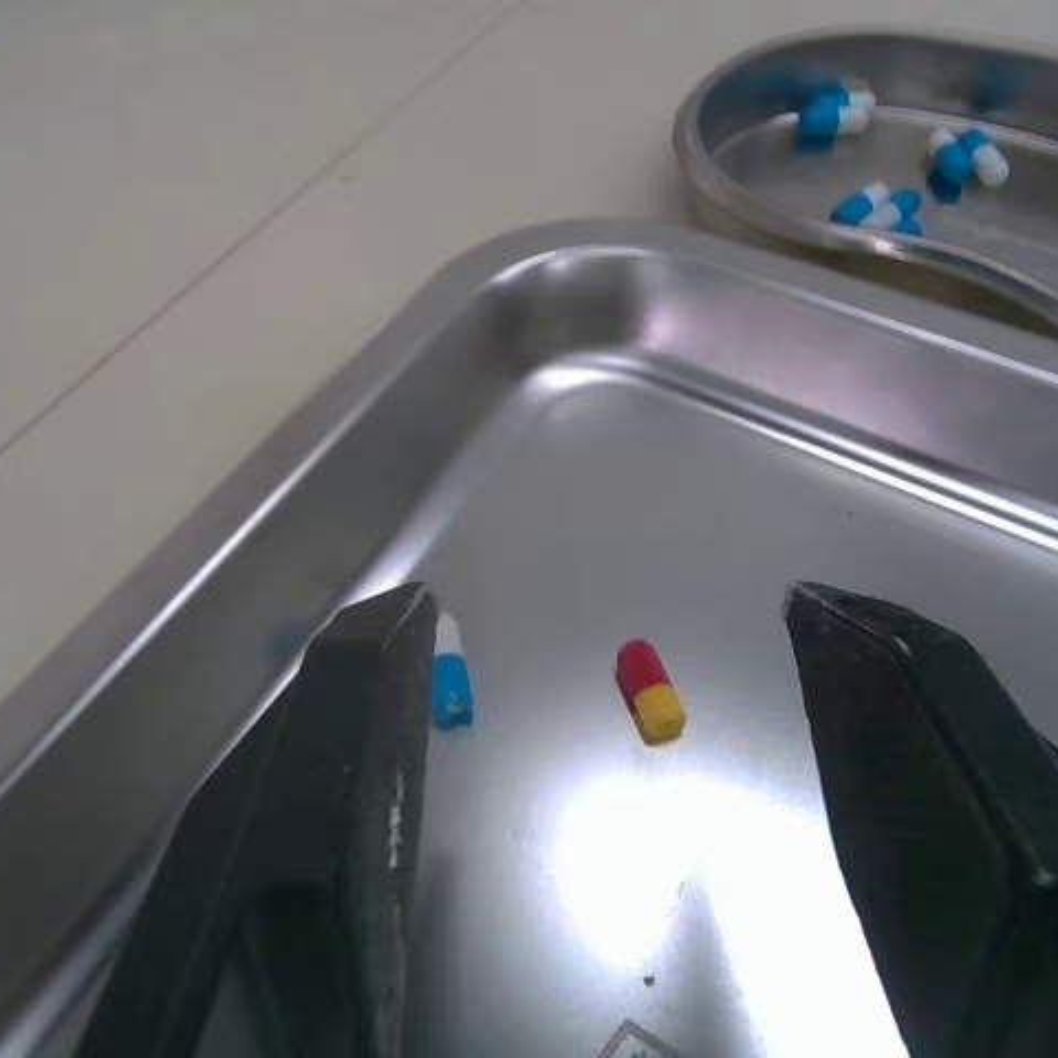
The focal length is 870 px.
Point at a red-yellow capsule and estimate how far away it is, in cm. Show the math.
Location: (642, 682)
Edges: (626, 645), (670, 738)
Size in pixels = sqrt((670 - 626)^2 + (738 - 645)^2) = 103 px
True size: about 1.8 cm
Depth = focal length * true size / size in pixels = 870 * 1.8 / 103 = 15.2 cm
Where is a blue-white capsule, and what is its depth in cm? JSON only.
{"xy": [990, 166], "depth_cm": 24.0}
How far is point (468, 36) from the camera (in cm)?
31.0
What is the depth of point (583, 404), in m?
0.198
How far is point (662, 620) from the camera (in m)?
0.165
